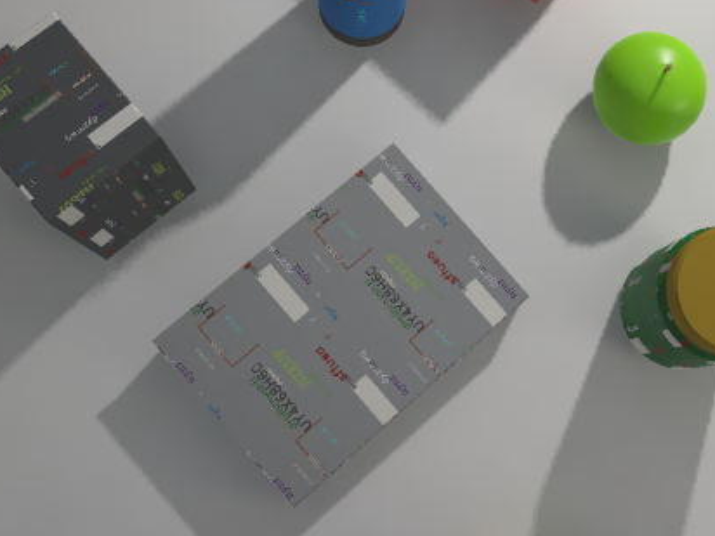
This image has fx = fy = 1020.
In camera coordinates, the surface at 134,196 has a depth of five hundred thirty-five millimetres.
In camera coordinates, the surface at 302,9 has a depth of six hundred eighteen millimetres.
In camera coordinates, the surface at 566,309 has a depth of five hundred ninety-four millimetres.
